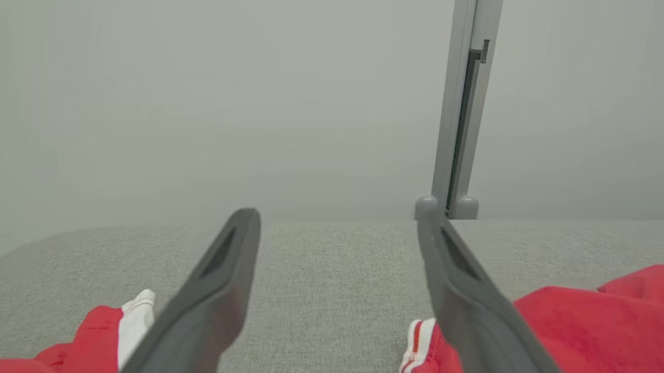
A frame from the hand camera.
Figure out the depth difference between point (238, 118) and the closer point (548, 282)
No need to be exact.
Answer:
Point (238, 118) is farther by 36 centimeters.
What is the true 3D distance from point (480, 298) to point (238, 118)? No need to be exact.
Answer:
I get 64 centimeters.
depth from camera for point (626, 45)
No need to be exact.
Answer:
60 centimeters.
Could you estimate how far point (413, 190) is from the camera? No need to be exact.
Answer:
Approximately 72 centimeters.
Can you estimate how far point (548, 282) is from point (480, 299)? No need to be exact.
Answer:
I'd say 28 centimeters.
